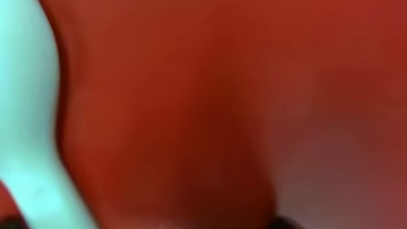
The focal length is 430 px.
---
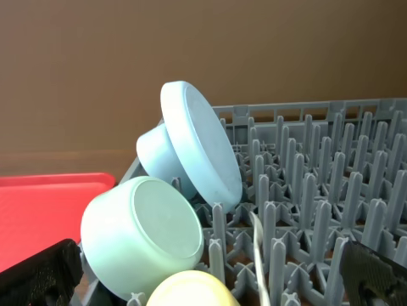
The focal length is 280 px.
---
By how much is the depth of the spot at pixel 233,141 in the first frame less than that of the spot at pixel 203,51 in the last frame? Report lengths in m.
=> 0.456 meters
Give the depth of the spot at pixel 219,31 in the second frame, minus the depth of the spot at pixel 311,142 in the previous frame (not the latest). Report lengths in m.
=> 0.434 meters
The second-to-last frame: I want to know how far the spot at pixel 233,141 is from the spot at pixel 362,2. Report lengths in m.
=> 0.039 meters
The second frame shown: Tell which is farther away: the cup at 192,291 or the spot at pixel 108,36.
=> the spot at pixel 108,36
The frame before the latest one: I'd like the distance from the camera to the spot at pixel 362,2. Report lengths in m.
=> 0.090 meters
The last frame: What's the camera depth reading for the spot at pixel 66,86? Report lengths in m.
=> 0.616 meters
